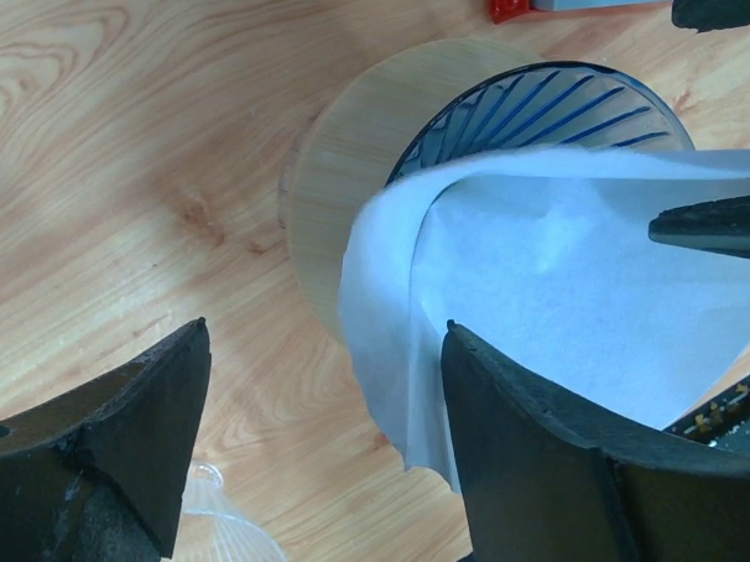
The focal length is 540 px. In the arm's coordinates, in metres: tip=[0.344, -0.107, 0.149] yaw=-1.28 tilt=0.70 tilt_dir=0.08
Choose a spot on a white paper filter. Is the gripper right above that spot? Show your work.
White paper filter: pixel (562, 289)
Spot straight below the gripper: (309, 302)
Gap right in the image ≈ 0.068 m
Gap up in the image ≈ 0.012 m
Image right, in the arm's axes = (cos(yaw), sin(yaw)) = (cos(-1.28), sin(-1.28)) = (0.287, -0.958)
Image up, in the arm's axes = (-sin(yaw), cos(yaw)) = (0.958, 0.287)
Move = gap right × image right + gap up × image up = 0.068 × (0.287, -0.958) + 0.012 × (0.958, 0.287) = (0.031, -0.062) m
Goal = tip + move = (0.344, -0.107) + (0.031, -0.062) = (0.375, -0.169) m
Length of the move = √(0.031² + (-0.062)²) = 0.069 m
Lined up (within 0.02 m)? 0.069 ≥ 0.02, so no
